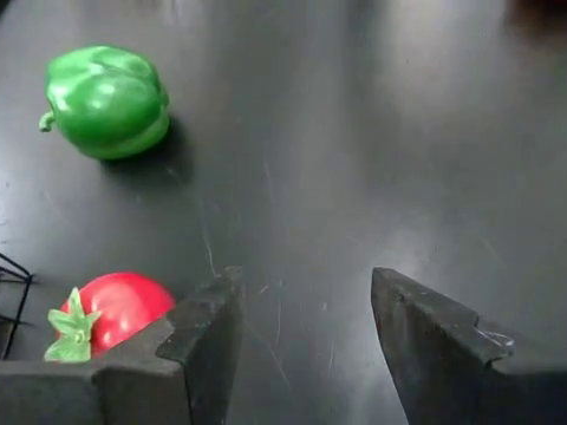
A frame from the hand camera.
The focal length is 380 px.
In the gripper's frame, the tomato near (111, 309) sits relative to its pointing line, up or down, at 5.6 centimetres down.
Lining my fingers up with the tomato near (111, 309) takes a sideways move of 9.3 centimetres left.
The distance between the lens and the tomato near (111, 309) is 19.5 centimetres.
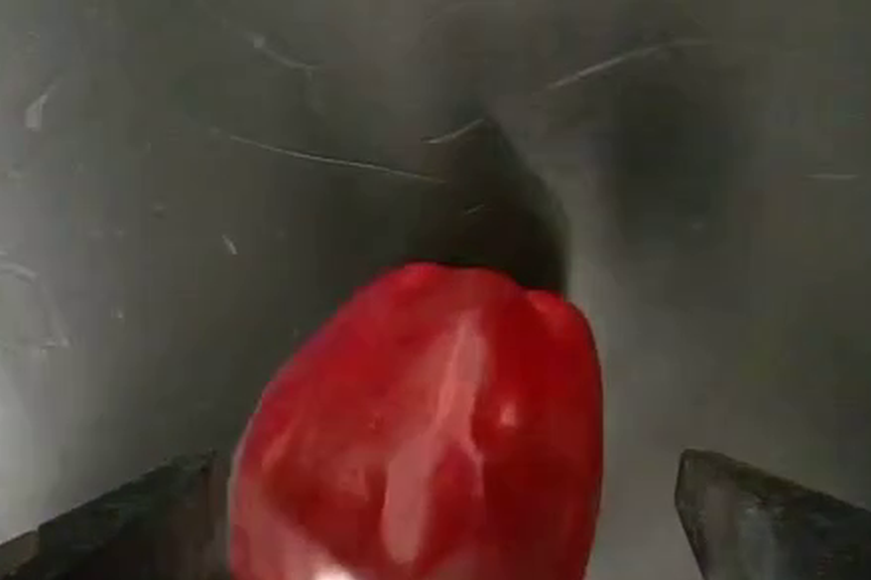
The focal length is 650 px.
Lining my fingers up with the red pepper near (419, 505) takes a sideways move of 0.6 centimetres left.
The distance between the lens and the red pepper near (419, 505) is 10.2 centimetres.
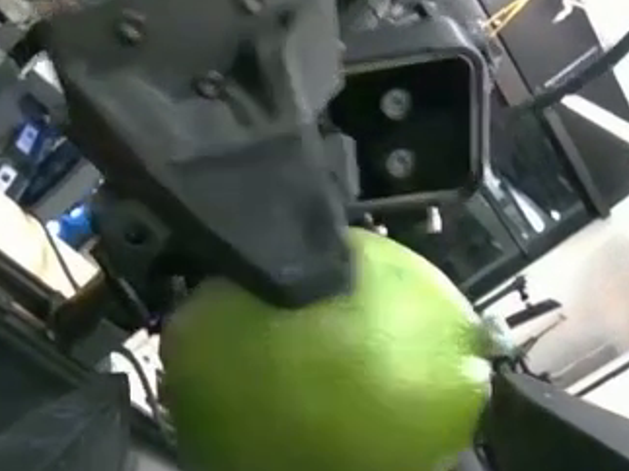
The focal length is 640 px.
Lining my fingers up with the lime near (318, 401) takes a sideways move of 0.2 centimetres left.
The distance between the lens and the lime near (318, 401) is 10.5 centimetres.
